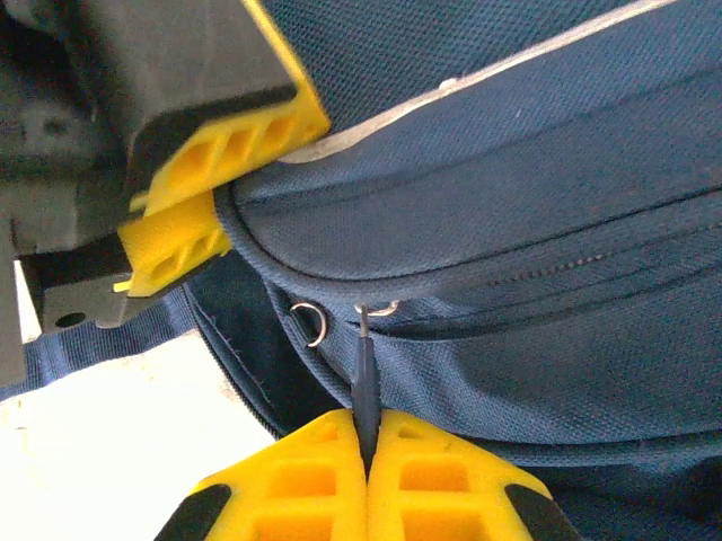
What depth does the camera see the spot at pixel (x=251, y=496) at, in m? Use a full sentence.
The spot at pixel (x=251, y=496) is at a depth of 0.061 m.
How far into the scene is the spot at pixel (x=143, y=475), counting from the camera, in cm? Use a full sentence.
The camera is separated from the spot at pixel (x=143, y=475) by 19.6 cm.
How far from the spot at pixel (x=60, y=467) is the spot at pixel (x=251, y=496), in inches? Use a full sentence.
The direct distance between the spot at pixel (x=251, y=496) and the spot at pixel (x=60, y=467) works out to 7.7 in.
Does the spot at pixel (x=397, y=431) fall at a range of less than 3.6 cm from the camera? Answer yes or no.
no
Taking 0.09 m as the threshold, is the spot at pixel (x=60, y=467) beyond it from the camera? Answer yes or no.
yes
